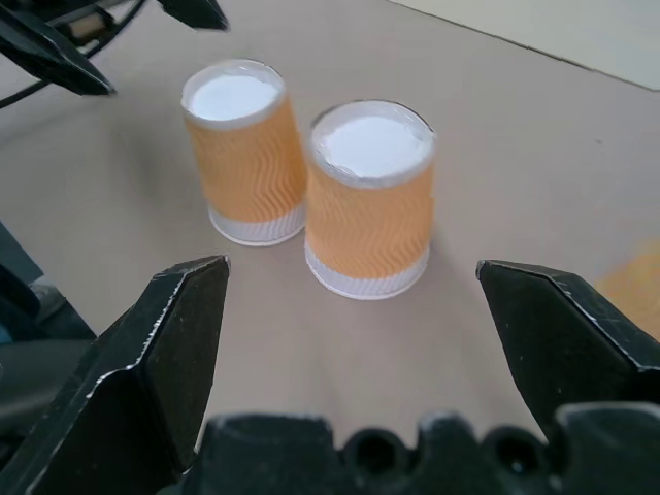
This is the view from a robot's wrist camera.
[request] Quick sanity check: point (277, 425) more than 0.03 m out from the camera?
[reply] yes
